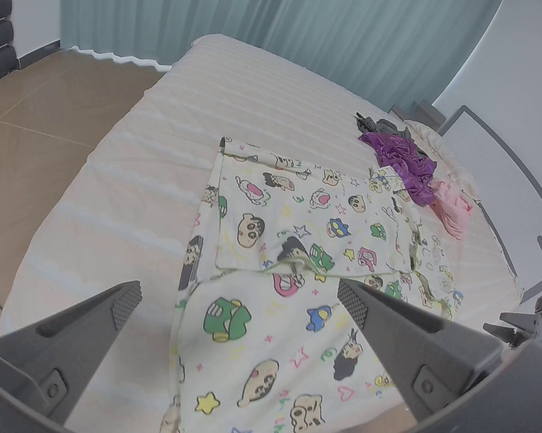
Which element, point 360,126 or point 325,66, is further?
point 325,66

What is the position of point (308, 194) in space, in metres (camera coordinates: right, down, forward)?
(0.069, -0.039, 0.384)

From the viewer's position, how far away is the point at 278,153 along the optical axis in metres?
0.416

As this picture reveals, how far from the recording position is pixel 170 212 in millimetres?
245

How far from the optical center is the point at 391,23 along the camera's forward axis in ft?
3.359

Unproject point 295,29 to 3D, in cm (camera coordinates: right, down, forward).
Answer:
(21.5, -122.4, 107.2)

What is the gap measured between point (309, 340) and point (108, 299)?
0.741ft

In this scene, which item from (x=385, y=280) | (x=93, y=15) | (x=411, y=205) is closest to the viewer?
(x=385, y=280)

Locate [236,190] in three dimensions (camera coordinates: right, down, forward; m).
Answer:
(-0.051, -0.039, 0.309)

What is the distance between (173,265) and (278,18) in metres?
1.543

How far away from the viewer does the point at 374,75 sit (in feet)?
4.510

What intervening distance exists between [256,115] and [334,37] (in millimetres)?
1279

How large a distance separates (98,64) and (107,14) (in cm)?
39.6

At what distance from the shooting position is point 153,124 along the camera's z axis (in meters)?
0.310

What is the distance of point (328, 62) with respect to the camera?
1286 millimetres

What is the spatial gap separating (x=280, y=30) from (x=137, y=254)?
1.554 meters

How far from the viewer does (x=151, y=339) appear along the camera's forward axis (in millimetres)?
165

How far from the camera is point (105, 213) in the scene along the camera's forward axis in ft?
0.657

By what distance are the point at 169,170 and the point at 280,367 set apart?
28.5cm

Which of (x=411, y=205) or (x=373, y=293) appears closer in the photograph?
(x=373, y=293)

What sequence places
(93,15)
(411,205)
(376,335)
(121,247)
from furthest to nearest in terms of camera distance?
(93,15), (411,205), (121,247), (376,335)

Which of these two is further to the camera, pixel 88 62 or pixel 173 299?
pixel 88 62

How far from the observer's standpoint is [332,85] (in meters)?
1.078
